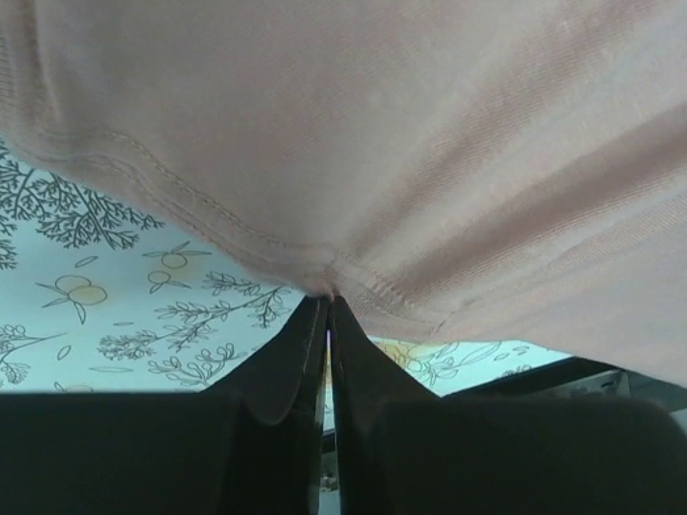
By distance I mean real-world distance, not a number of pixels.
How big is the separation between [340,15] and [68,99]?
0.06 meters

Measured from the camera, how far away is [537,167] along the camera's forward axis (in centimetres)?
13.7

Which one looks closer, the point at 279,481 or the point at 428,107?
the point at 279,481

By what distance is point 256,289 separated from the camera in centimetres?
15.6

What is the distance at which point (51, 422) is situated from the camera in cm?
3.2

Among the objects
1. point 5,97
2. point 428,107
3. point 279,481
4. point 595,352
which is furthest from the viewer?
point 595,352

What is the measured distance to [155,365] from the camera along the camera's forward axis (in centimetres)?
18.6

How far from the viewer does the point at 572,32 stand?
0.11 meters

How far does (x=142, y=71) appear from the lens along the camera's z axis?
97 mm

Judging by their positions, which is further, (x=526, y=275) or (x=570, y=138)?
(x=526, y=275)

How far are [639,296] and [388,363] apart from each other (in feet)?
0.47

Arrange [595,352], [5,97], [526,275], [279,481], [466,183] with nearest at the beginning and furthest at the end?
[279,481]
[5,97]
[466,183]
[526,275]
[595,352]

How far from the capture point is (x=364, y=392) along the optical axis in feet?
0.26

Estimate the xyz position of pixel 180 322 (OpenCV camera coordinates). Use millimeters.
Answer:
(-53, 21, 166)

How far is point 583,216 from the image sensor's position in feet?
0.49

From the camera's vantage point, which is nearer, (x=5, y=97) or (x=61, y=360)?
(x=5, y=97)

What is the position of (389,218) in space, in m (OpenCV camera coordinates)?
(0.012, -0.011, 0.140)

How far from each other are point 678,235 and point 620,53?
0.264 ft

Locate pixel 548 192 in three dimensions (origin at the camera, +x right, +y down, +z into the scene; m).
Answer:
(0.057, -0.018, 0.145)

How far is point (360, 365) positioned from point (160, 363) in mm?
119

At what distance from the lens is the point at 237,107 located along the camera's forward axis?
106 mm

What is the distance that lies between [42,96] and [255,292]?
0.08m

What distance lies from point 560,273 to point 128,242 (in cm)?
13.3
